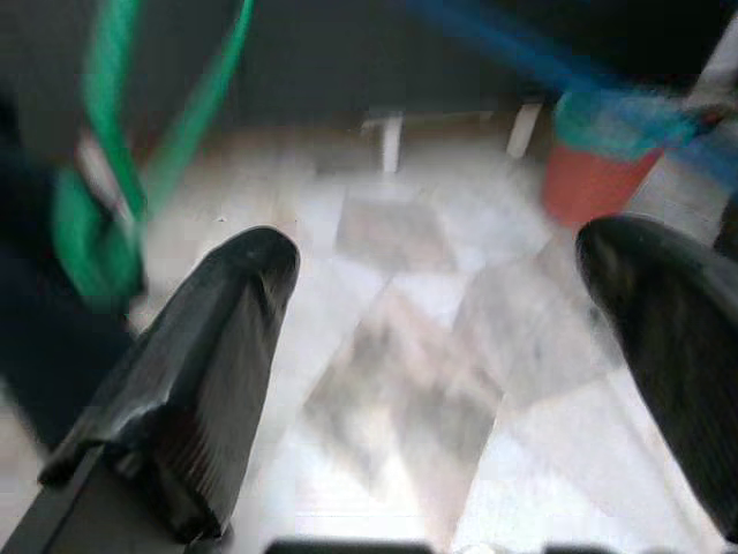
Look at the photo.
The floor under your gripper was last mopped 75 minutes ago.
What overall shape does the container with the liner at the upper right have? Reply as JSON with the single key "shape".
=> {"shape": "tapered cylinder"}
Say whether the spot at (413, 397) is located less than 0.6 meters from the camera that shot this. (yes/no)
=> no
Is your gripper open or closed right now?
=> It's open.
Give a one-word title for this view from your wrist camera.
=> Floor
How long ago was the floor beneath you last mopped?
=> The floor was last mopped 75 minutes ago.
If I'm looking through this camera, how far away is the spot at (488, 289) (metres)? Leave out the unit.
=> 1.009
